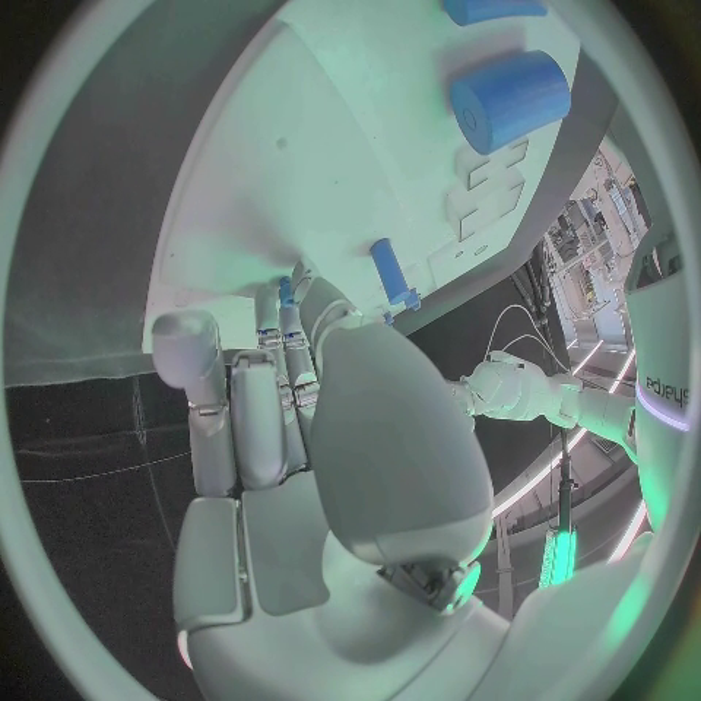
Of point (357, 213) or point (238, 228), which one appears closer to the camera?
point (238, 228)

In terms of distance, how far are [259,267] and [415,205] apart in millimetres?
121

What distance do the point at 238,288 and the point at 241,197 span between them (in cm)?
7.1

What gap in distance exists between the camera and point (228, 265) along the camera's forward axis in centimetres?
11.3

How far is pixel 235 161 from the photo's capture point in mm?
62

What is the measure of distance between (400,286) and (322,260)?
0.065 m

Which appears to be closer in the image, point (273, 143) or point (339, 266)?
point (273, 143)

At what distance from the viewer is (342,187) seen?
3.88 inches

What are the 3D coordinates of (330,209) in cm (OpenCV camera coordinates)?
(-0.7, -6.9, 11.0)

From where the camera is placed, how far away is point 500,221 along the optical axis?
18.0cm

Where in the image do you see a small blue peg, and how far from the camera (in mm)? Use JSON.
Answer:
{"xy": [389, 272], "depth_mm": 132}

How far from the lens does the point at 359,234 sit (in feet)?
0.464

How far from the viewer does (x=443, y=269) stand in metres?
0.253

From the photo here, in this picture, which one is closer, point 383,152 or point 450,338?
point 383,152

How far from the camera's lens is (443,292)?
1.355 feet

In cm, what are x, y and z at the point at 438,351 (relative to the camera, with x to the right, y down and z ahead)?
(38.4, 0.2, 74.3)

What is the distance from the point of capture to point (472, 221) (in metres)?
0.133

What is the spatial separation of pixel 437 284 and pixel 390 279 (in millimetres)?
226
